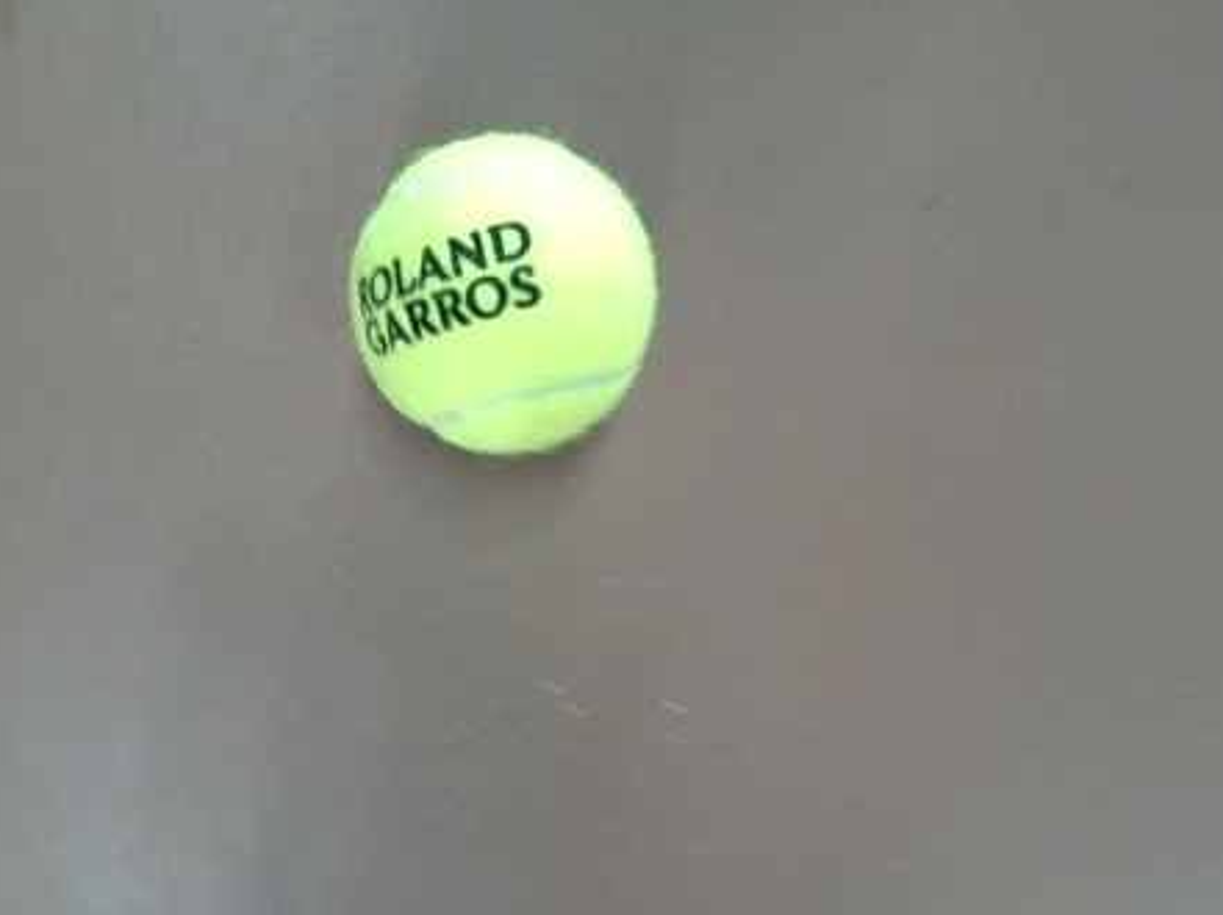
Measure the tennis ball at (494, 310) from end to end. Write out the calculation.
True size ≈ 6.4 cm
Edge pixels: (422, 426), (587, 163)
Apparent size = √((587 - 422)² + (426 - 163)²) = 310 px
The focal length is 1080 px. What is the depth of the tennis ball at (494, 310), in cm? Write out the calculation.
Depth = focal length × true size / apparent size = 1080 × 6.4 / 310 = 22.3 cm
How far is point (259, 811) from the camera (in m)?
0.304
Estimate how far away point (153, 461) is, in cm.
27.1
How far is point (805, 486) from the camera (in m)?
0.299
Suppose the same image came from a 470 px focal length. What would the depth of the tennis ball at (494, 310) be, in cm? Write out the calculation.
Depth = focal length × true size / apparent size = 470 × 6.4 / 310 = 9.7 cm
